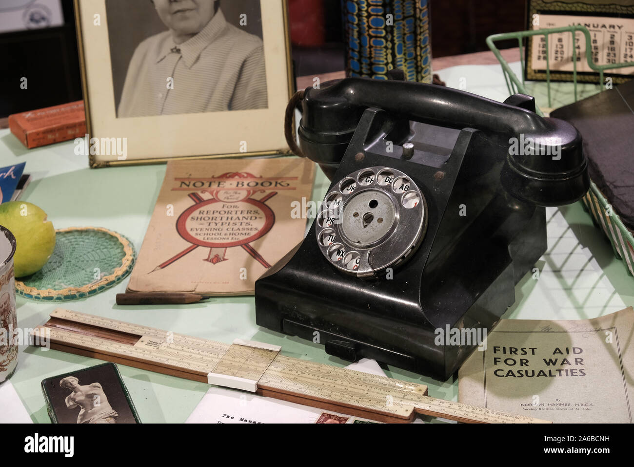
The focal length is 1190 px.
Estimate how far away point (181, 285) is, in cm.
95.0
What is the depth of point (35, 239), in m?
0.957
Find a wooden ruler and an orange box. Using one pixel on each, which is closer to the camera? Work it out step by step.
Wooden ruler: pixel (258, 369), depth: about 84.7 cm
Orange box: pixel (49, 124), depth: about 119.1 cm
Comparison: 84.7 < 119.1
Answer: wooden ruler
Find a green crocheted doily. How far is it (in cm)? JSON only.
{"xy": [80, 265], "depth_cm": 99.0}
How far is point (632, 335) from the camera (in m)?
0.862
